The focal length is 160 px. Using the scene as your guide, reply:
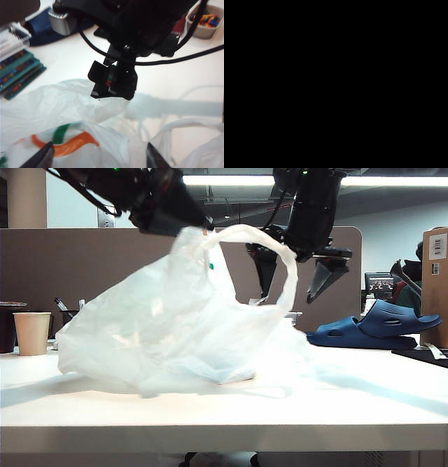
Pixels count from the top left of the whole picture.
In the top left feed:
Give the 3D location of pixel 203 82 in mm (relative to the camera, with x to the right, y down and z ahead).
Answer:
(240, -6, 434)

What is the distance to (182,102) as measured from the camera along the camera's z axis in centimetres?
39.0

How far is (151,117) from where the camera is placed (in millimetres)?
362

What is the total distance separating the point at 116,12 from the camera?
0.619ft

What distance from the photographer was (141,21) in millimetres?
168

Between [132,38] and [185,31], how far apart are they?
48.8 centimetres

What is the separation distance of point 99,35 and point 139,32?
41.3 centimetres

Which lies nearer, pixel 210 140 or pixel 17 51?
pixel 210 140

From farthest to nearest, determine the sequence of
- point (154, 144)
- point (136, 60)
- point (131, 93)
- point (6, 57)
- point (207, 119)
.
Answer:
point (136, 60)
point (6, 57)
point (207, 119)
point (154, 144)
point (131, 93)

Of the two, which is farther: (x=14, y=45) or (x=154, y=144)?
(x=14, y=45)

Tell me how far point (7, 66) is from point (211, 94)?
0.522 meters

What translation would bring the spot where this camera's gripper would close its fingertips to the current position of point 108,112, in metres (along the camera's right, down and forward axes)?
(-0.006, 0.028, 0.274)

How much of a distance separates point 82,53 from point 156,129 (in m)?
0.317

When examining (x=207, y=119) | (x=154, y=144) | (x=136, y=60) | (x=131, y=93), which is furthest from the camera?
(x=136, y=60)

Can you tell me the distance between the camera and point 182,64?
480 mm

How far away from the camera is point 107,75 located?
0.612 ft

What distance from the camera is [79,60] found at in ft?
1.583

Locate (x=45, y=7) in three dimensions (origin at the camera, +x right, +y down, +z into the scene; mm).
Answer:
(-303, -337, 699)

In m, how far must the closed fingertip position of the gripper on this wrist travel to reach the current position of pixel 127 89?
0.098

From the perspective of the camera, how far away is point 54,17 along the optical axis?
0.181 m

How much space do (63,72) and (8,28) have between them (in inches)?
7.80

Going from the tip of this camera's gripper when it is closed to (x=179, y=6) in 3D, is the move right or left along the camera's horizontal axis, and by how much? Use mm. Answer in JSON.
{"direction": "right", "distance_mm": 70}

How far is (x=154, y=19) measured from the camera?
163 millimetres

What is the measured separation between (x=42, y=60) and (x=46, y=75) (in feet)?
0.226

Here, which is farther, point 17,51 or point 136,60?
point 136,60

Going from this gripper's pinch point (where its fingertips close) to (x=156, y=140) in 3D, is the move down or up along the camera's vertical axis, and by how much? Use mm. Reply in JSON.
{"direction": "down", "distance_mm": 77}

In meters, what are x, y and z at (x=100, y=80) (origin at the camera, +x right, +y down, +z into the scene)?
(-0.018, -0.005, 0.197)
